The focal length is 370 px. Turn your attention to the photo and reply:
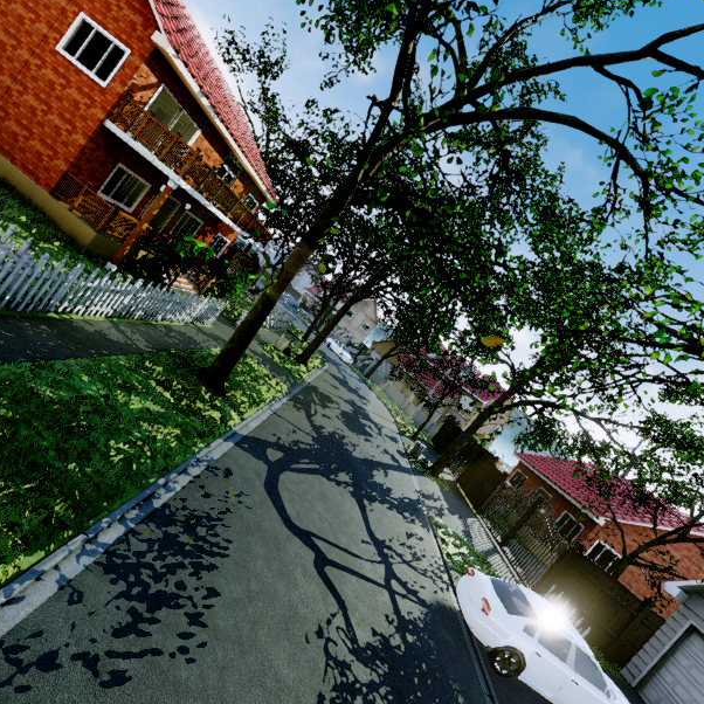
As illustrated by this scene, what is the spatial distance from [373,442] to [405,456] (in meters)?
3.38

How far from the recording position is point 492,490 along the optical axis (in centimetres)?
1959

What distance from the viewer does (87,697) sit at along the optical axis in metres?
3.08

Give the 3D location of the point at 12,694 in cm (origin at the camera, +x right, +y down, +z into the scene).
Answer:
(-255, 257, 281)

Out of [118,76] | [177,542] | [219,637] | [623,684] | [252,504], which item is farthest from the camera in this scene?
[118,76]

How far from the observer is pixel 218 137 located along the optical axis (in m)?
16.6

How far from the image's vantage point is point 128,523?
15.7 ft

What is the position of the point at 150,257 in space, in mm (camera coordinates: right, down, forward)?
(-8074, -3764, 14856)

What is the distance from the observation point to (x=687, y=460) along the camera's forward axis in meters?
15.6

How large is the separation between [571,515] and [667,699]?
12606mm

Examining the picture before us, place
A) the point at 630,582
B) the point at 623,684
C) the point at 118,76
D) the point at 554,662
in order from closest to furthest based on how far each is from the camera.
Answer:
the point at 554,662 < the point at 623,684 < the point at 118,76 < the point at 630,582

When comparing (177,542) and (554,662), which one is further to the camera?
(554,662)

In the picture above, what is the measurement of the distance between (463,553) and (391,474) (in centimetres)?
393

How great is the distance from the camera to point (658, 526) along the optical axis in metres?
19.5

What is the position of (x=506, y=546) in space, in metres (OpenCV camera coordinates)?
(7.26, 9.13, 17.70)

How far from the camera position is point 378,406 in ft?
99.1

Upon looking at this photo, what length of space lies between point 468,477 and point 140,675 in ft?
71.2

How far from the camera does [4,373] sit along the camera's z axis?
209 inches

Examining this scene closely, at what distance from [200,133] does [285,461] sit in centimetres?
1412

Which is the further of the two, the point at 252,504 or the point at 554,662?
the point at 554,662

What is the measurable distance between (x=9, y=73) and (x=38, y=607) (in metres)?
15.9

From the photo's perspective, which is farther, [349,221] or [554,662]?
[349,221]

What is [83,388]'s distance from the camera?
6.27 meters
